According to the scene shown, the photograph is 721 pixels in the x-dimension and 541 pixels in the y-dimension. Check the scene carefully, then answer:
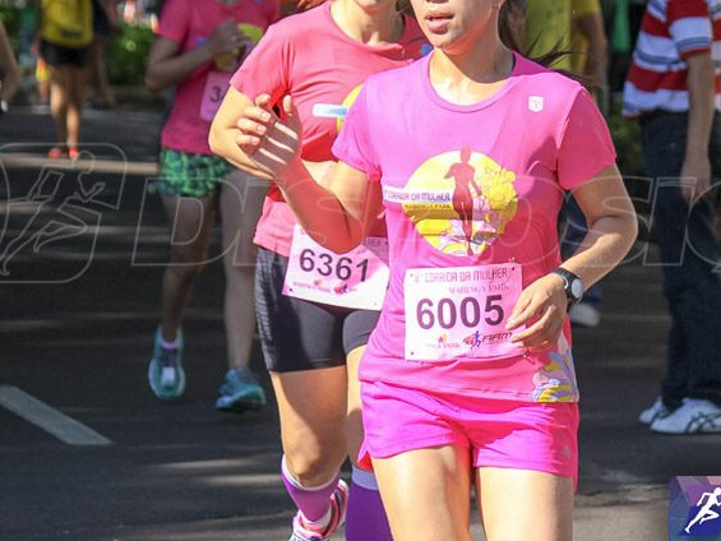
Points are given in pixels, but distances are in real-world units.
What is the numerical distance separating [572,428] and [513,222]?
45 centimetres

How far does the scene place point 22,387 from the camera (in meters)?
8.65

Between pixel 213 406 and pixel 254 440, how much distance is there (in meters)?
0.72

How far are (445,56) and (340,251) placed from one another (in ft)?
1.76

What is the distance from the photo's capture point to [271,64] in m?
5.19

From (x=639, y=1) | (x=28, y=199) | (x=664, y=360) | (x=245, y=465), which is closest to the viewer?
(x=245, y=465)

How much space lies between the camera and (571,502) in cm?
396

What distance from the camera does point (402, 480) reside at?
12.9ft

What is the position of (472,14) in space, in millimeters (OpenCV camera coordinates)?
(234, -535, 3990)

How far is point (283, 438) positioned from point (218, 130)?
37.9 inches

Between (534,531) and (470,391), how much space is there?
316mm

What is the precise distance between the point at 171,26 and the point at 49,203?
21.1 feet

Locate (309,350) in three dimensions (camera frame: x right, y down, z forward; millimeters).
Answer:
(-136, 214, 5170)

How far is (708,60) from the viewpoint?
7.63m

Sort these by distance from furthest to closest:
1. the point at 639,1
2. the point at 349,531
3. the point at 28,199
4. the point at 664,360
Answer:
the point at 639,1 → the point at 28,199 → the point at 664,360 → the point at 349,531

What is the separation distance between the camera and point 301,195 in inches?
164

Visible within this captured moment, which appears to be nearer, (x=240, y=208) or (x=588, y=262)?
(x=588, y=262)

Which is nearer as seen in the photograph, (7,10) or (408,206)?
(408,206)

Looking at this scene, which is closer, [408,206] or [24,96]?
[408,206]

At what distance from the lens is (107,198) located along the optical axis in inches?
609

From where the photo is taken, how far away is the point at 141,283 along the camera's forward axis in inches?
465

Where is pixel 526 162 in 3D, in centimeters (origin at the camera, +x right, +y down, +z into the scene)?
(34, -22, 396)

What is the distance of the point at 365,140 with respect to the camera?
415 centimetres
